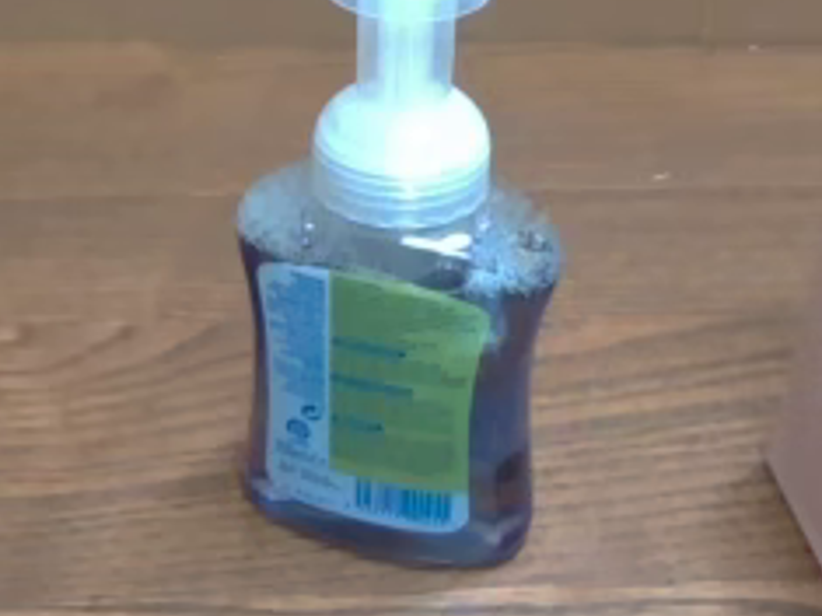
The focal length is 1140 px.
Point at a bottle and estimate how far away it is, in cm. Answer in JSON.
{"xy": [404, 257], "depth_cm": 26.1}
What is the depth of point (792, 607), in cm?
30.1
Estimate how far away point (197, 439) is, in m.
0.35
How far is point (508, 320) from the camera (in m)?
0.27
